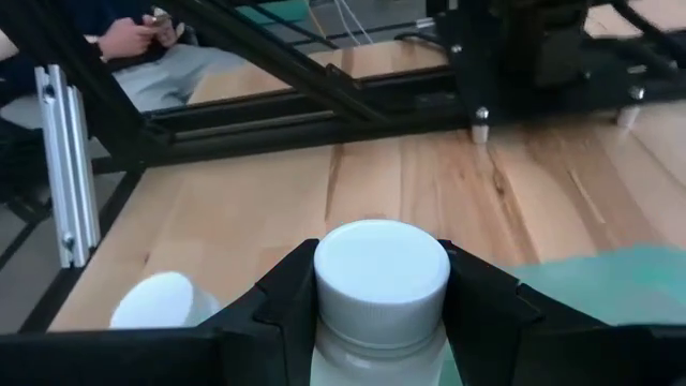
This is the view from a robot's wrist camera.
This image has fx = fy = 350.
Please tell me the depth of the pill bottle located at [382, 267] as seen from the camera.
3.4 inches.
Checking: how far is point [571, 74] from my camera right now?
10.0 inches.
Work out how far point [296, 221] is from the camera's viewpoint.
10.0 inches.
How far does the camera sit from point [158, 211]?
11.4 inches.
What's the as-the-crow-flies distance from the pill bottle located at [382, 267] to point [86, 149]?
11.5 inches.
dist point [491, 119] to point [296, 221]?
6.3 inches.
